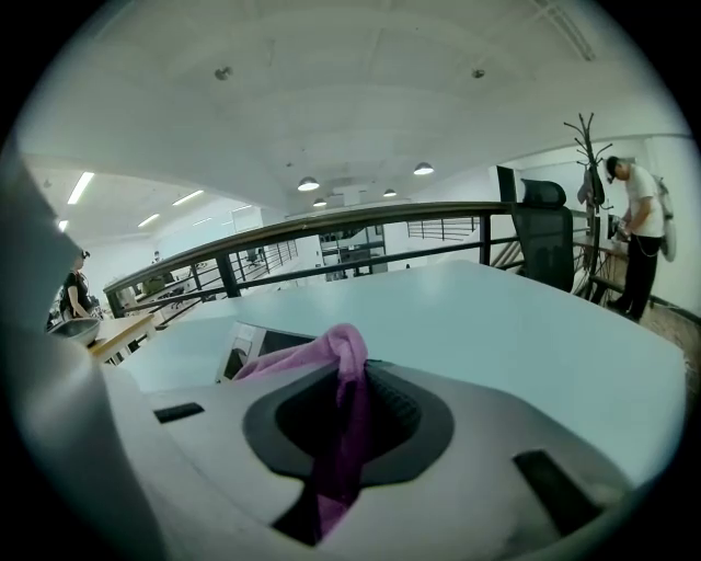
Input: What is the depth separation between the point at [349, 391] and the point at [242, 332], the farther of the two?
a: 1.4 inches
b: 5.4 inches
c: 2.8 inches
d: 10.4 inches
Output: c
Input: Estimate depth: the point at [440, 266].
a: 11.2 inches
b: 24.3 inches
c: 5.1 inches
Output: b
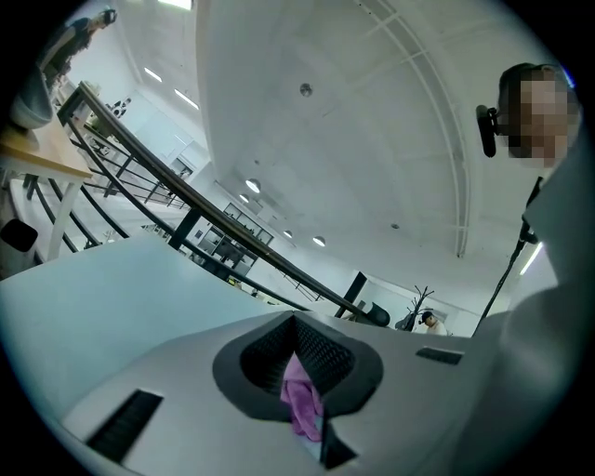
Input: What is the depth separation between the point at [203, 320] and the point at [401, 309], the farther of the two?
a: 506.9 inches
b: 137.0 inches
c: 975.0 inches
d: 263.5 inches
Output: b
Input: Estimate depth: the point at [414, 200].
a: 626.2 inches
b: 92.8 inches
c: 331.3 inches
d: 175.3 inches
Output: b
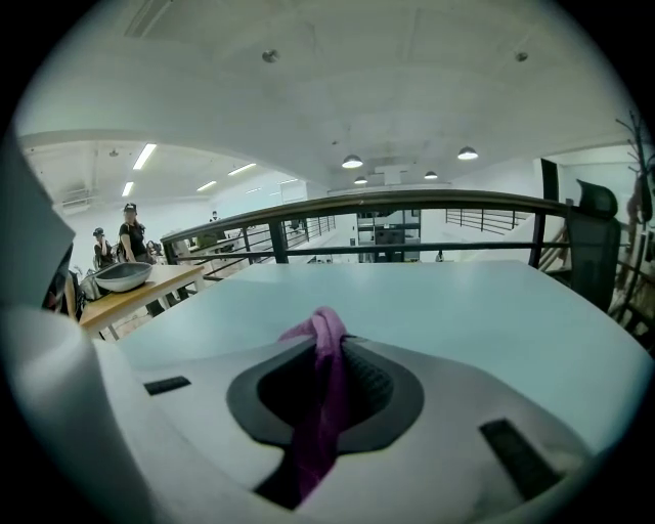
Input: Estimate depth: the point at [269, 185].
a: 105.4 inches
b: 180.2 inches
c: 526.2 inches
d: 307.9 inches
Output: b
